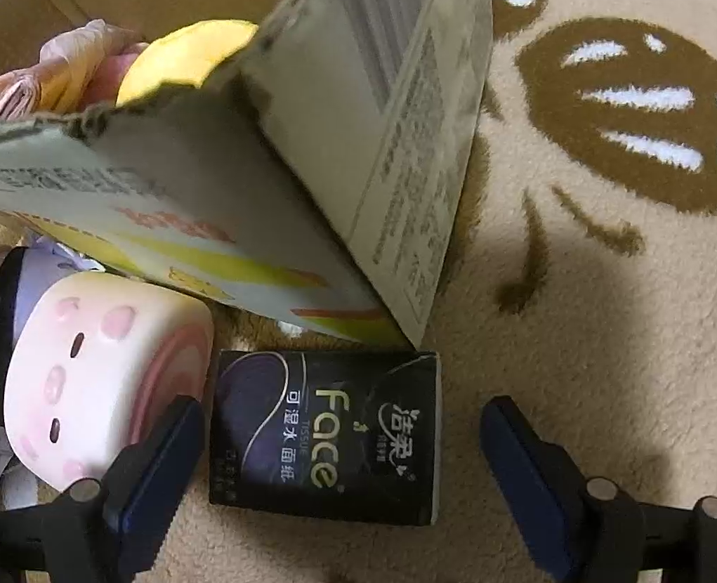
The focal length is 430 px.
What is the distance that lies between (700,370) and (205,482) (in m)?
0.168

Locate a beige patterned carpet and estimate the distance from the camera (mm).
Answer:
[659,278], 118 mm

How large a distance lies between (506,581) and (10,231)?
0.338 meters

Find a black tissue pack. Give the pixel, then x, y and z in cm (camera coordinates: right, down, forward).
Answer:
(326, 436), at (-0.8, 3.8, 10.9)

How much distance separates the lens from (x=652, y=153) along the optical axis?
131 millimetres

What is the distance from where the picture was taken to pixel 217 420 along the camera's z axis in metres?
0.117

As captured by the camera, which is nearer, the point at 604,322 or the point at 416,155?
the point at 416,155

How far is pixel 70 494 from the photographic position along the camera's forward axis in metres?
0.065

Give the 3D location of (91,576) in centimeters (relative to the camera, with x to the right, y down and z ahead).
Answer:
(-4.2, 4.5, 4.8)

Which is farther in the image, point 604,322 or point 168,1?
point 168,1

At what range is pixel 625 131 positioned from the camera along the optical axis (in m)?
0.137

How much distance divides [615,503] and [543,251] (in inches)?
3.41

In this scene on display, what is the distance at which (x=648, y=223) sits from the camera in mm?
124

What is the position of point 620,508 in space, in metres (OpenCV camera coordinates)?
(0.050, 0.042, 0.064)

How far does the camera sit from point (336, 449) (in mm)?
107

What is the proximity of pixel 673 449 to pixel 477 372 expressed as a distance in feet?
0.227

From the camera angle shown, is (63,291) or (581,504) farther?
(63,291)

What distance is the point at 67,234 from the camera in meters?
0.109

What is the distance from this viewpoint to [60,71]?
123mm
